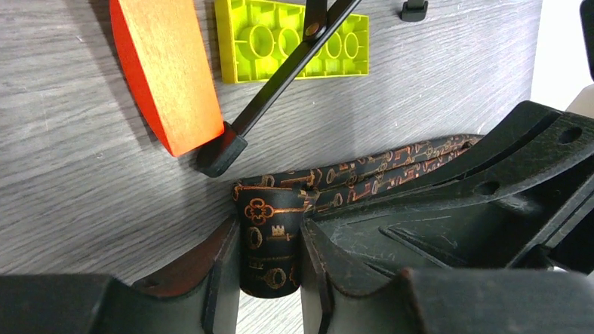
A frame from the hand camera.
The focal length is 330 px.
### Splitting the photo down the middle, which half would be wrong to throw away if the orange block at (x=155, y=24) is needed, right or left?
left

### Would cropping away the right half of the photo leave the orange block at (x=155, y=24) in it?
yes

